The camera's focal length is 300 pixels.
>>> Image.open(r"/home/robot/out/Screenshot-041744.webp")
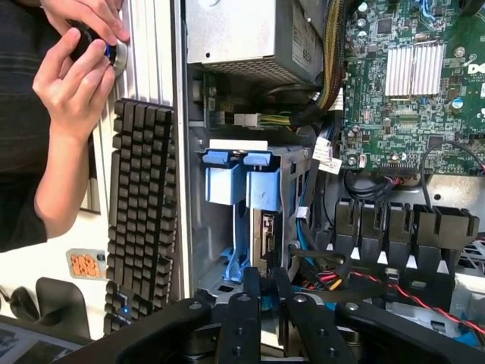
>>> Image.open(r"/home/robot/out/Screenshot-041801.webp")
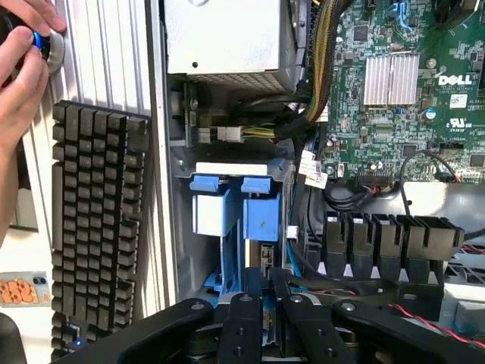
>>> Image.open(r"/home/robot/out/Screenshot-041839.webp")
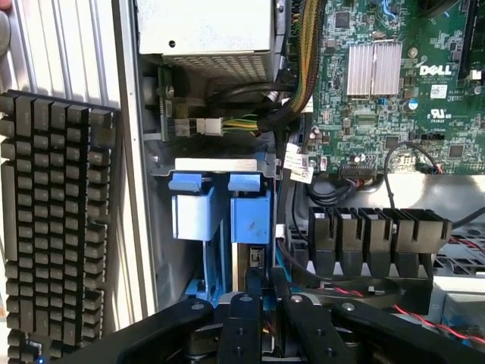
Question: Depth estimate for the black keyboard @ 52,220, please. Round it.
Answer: Depth: 33 cm.

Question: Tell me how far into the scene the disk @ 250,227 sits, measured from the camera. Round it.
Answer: The depth is 17 cm.

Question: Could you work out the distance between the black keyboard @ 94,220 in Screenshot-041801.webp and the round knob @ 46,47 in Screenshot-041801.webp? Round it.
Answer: Roughly 21 cm.

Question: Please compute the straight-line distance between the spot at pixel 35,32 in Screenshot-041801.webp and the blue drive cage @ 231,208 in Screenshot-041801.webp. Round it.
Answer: That's roughly 32 cm.

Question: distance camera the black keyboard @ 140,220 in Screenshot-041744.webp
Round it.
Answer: Around 43 cm.

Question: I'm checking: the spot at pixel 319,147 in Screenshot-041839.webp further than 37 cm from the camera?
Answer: no

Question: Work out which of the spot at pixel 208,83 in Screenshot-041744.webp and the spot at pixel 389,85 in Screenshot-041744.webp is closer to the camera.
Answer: the spot at pixel 208,83 in Screenshot-041744.webp

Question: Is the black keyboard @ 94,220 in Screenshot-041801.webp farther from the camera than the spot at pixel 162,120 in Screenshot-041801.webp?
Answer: yes

